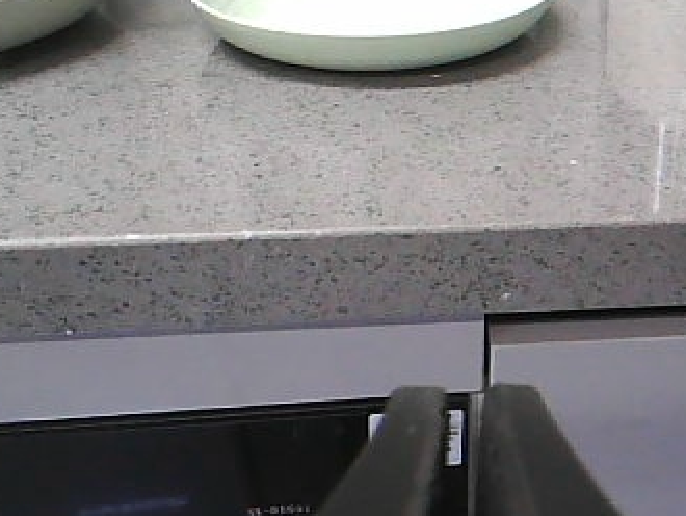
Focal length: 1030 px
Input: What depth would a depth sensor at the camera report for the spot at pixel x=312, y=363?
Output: I'd say 417 mm.
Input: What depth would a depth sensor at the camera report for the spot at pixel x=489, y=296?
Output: I'd say 390 mm.
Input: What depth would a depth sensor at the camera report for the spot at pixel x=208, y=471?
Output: I'd say 447 mm.
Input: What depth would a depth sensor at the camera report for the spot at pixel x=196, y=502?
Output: I'd say 456 mm.
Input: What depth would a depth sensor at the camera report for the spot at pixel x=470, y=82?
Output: I'd say 494 mm.
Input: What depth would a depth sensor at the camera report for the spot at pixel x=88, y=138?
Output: I'd say 453 mm.
